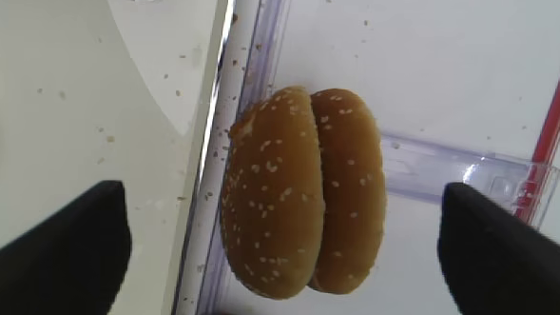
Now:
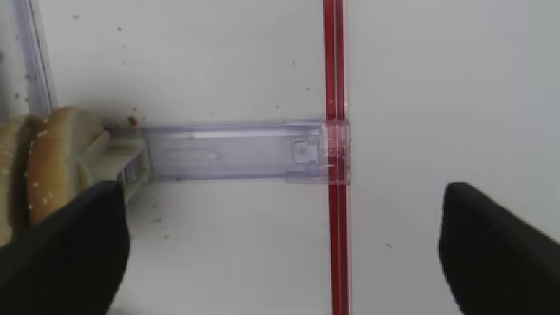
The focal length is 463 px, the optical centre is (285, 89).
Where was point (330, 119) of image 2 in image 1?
[538, 162]
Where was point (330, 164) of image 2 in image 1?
[522, 207]
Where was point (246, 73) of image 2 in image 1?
[473, 98]
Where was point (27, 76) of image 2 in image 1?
[257, 46]
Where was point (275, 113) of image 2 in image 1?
[485, 143]
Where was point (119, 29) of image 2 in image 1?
[365, 22]
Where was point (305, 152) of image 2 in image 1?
[502, 189]
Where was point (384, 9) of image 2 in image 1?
out of view
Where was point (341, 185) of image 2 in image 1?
hidden
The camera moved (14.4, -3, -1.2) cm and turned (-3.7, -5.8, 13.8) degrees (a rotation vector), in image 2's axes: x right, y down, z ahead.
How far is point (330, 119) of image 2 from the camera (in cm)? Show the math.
In image 1: (538, 162)
Lens distortion: small
Corrected for the turn = (538, 162) rotated by (3.7, 5.8, -13.8) degrees = (608, 64)
Shift in x = 608 - 330 = 278 px
Pixels from centre = 608 - 285 = 323 px
Depth = (focal length * move right - pixels from centre * move ahead) / shift = (463 * 14.4 - 323 * (-1.2)) / 278 = (6667.2 - (-387.6)) / 278 = 7054.8 / 278 = 25.4 cm
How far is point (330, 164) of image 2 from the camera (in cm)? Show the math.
In image 1: (522, 207)
Lens distortion: small
Corrected for the turn = (522, 207) rotated by (3.7, 5.8, -13.8) degrees = (601, 114)
Shift in x = 601 - 330 = 271 px
Pixels from centre = 601 - 285 = 316 px
Depth = (focal length * move right - pixels from centre * move ahead) / shift = (463 * 14.4 - 316 * (-1.2)) / 271 = (6667.2 - (-379.2)) / 271 = 7046.4 / 271 = 26.0 cm
